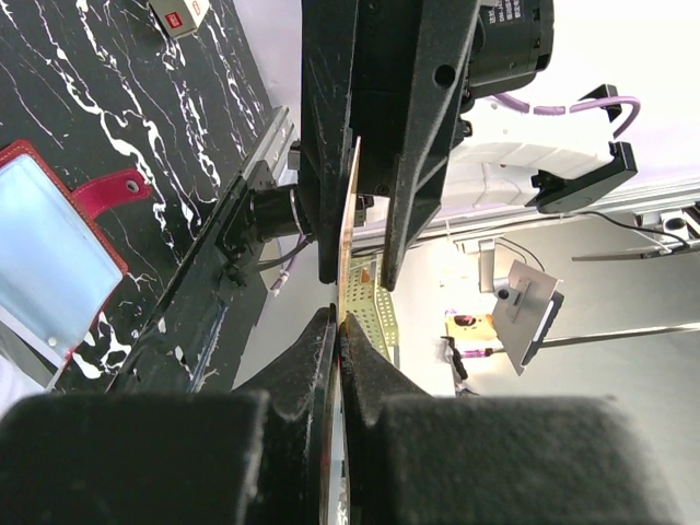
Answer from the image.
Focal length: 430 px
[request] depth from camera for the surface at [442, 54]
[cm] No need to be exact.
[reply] 16 cm.
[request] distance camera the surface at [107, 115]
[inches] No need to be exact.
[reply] About 12 in.
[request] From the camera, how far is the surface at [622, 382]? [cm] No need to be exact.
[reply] Depth: 279 cm.
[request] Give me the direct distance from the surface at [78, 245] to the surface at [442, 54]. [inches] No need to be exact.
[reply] The distance is about 9 in.
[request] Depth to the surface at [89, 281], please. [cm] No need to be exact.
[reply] Around 26 cm.
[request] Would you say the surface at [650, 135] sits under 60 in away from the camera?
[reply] Yep
